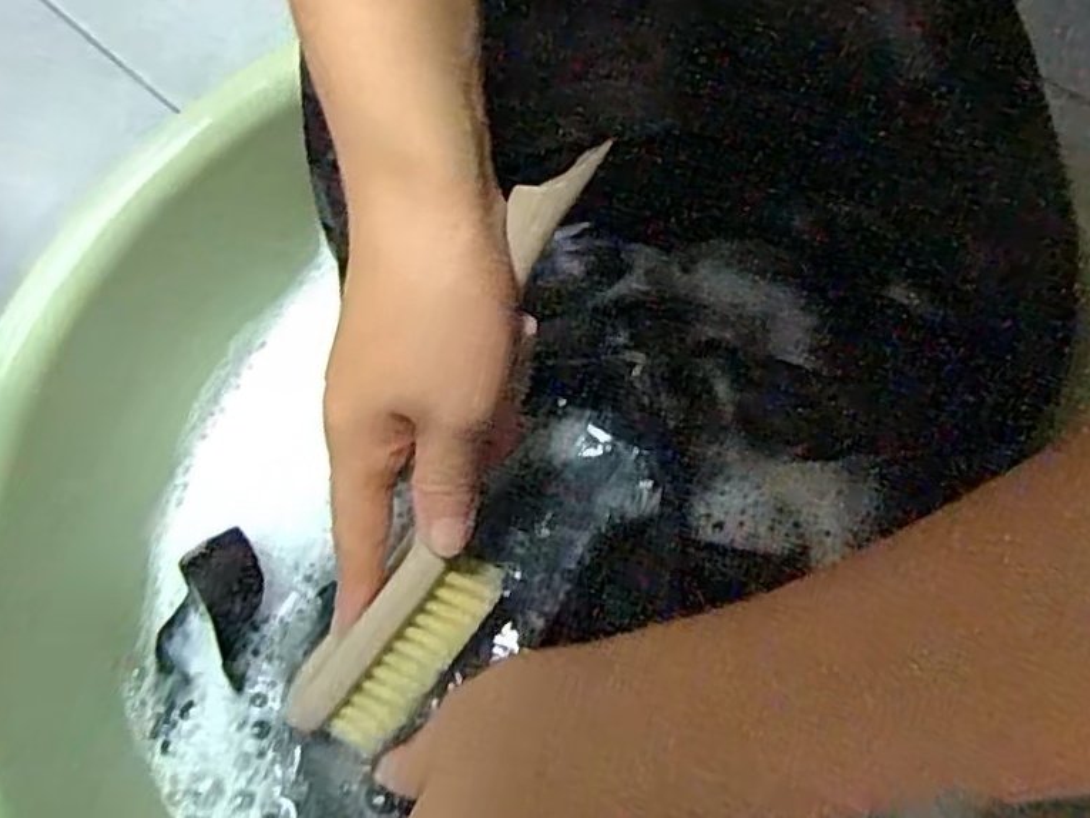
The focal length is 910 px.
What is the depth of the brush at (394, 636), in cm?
30.7
